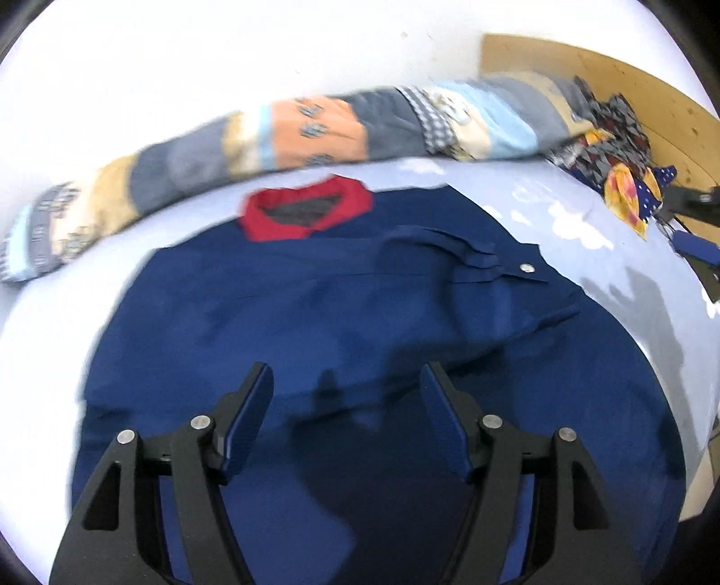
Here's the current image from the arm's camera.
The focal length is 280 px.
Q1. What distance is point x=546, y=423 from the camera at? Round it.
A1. ~16cm

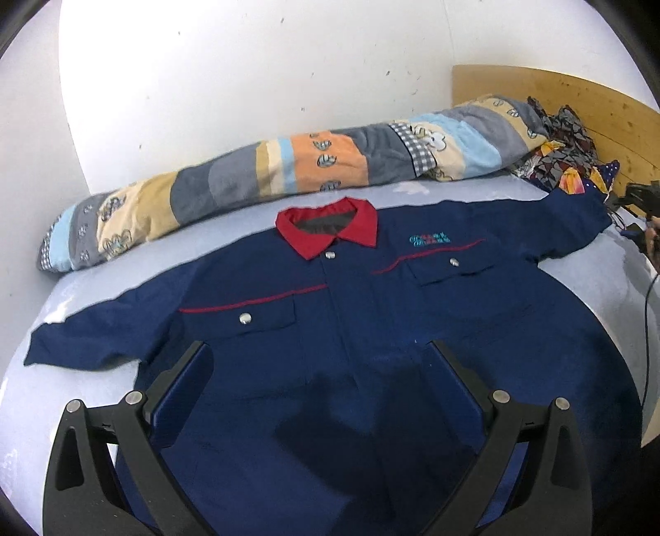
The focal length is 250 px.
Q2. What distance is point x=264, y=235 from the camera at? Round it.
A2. ~44cm

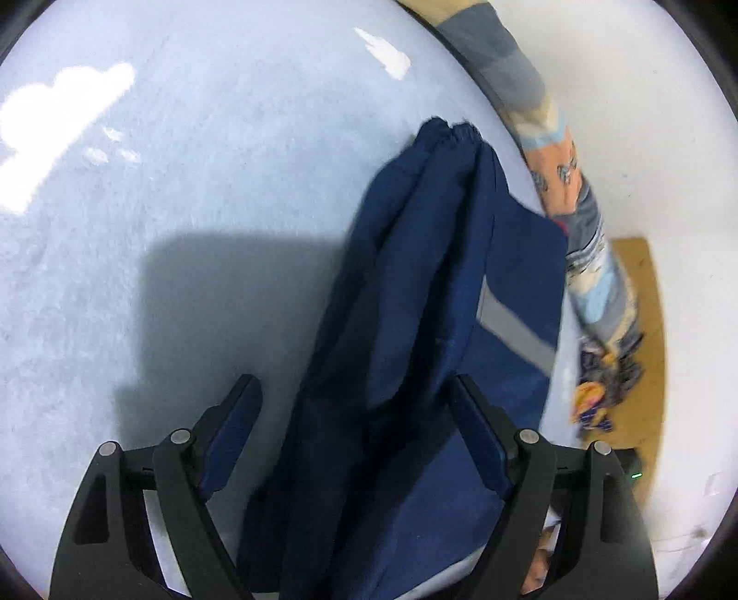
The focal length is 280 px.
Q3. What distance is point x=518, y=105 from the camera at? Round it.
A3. ~36cm

